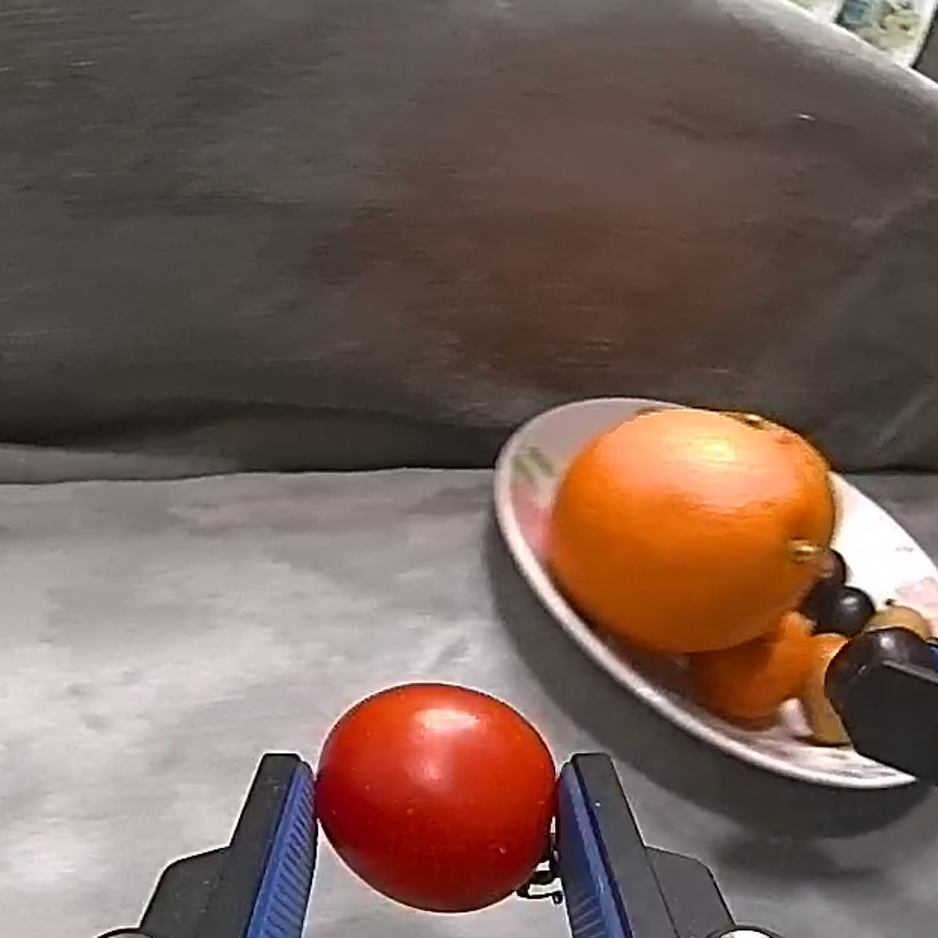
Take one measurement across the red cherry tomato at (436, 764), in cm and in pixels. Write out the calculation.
True span ≈ 3.1 cm
Opposite edges: (436, 685), (436, 911)
Apparent span = 911 − 685 = 226 px
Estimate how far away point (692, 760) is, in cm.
25.4
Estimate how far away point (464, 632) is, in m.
0.268
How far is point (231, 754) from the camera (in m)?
0.213
